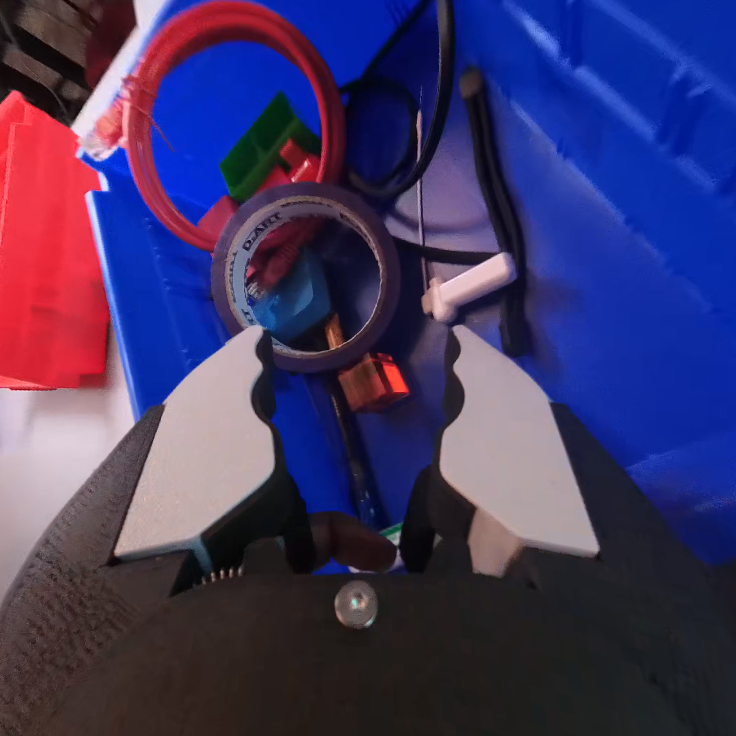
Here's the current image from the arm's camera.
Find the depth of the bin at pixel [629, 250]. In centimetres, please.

approximately 15.1 cm

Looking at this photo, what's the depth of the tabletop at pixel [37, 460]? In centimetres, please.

approximately 50.0 cm

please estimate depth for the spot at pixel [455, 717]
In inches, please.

approximately 1.6 in

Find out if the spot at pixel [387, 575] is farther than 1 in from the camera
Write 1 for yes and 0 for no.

1

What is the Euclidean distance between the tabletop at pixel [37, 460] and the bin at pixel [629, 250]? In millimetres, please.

approximately 693 mm

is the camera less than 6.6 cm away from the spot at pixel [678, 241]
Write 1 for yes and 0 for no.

0

